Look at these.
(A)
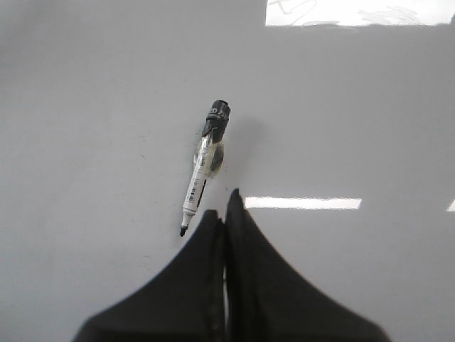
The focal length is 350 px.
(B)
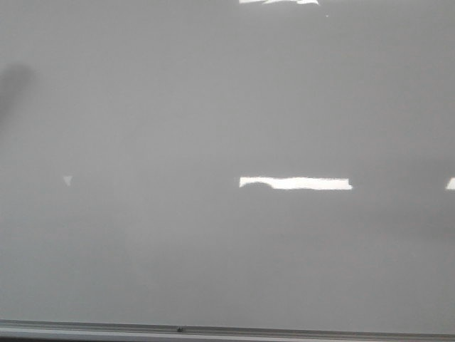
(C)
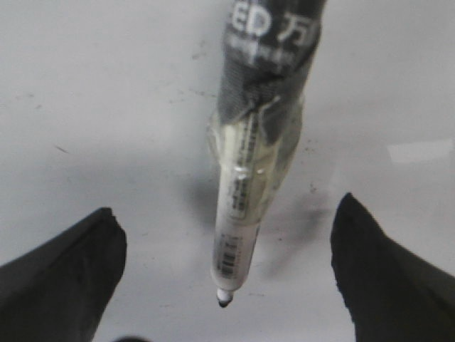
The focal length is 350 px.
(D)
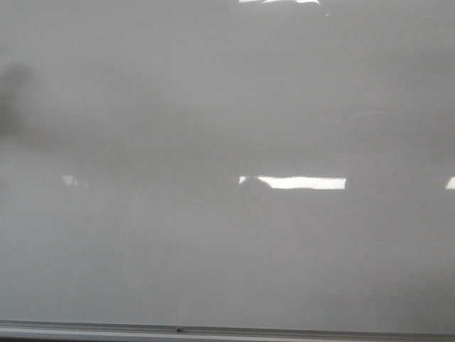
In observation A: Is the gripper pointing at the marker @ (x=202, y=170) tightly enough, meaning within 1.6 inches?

no

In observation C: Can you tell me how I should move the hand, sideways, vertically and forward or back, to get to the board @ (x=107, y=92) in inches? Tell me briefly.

1.5 inches left, 2.0 inches up and 0.6 inches forward to reach the board @ (x=107, y=92).

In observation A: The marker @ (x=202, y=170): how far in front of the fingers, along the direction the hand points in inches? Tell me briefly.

Something like 8.5 inches.

